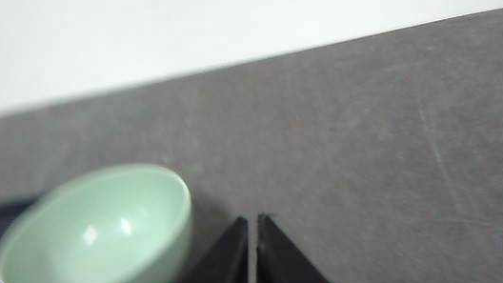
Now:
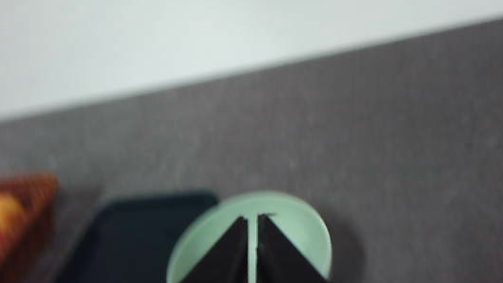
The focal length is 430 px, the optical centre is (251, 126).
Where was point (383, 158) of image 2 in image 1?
[256, 146]
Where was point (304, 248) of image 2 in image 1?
[167, 222]
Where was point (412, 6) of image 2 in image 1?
[285, 24]
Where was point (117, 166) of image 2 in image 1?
out of view
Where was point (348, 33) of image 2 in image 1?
[228, 50]
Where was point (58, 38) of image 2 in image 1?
out of view
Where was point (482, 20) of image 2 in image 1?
[346, 39]
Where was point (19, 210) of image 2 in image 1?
out of view
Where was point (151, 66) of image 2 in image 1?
[21, 85]
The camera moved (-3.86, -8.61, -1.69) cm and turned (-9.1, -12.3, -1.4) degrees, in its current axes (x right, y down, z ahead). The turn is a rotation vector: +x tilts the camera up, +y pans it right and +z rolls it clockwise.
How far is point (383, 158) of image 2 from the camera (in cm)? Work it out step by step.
In image 1: (256, 146)
Lens distortion: small
Without the rotation = (256, 146) rotated by (9.1, 12.3, 1.4) degrees = (351, 78)
Parallax in y = 78 - 158 = -80 px
Pixels from centre = 78 - 126 = -48 px
Depth = (focal length * move down - pixels from centre * move ahead) / parallax = (430 * (-8.61) - (-48) * (-1.69)) / (-80) = (-3702.3 - 81.12) / (-80) = -3783.42 / (-80) = 47.3 cm
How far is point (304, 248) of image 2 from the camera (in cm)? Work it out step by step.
In image 1: (167, 222)
Lens distortion: small
Without the rotation = (167, 222) rotated by (9.1, 12.3, 1.4) degrees = (260, 150)
Parallax in y = 150 - 248 = -98 px
Pixels from centre = 150 - 126 = 24 px
Depth = (focal length * move down - pixels from centre * move ahead) / parallax = (430 * (-8.61) - 24 * (-1.69)) / (-98) = (-3702.3 - (-40.56)) / (-98) = -3661.74 / (-98) = 37.4 cm
